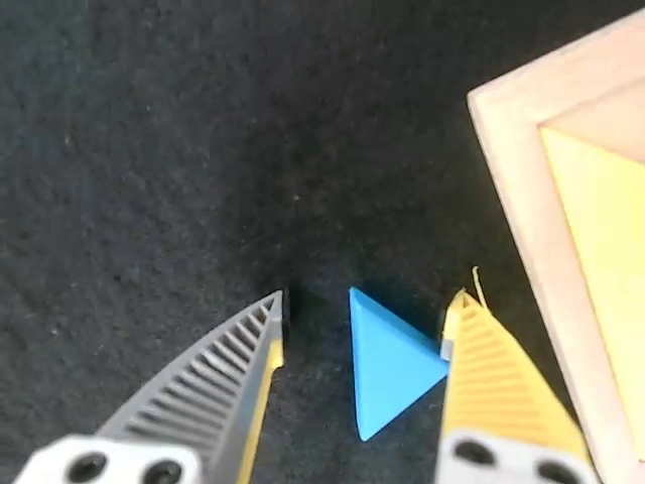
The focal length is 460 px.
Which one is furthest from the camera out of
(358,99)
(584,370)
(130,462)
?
(584,370)

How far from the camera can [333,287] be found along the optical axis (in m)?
0.113

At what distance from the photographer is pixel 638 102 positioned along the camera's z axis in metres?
0.088

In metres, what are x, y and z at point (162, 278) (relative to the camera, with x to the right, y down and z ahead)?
(-0.037, 0.011, 0.115)

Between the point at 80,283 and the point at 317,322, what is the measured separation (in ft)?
0.201

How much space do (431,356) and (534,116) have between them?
5.7 centimetres

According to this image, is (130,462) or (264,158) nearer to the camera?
(130,462)

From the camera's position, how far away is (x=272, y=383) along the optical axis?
127 mm

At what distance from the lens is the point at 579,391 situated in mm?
121

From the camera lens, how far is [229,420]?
0.271ft

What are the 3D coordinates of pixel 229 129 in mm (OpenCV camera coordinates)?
(-18, -23, 99)

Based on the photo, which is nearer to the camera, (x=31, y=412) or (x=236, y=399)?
(x=236, y=399)

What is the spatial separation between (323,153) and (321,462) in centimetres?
9.4

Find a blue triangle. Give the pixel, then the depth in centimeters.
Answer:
[388,363], 11.1 centimeters

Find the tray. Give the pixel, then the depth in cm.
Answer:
(530, 211), 10.1 cm

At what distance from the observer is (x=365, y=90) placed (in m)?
0.094

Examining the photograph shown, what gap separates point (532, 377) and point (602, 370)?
0.041 m

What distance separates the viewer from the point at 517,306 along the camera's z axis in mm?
113

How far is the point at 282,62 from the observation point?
0.303 feet
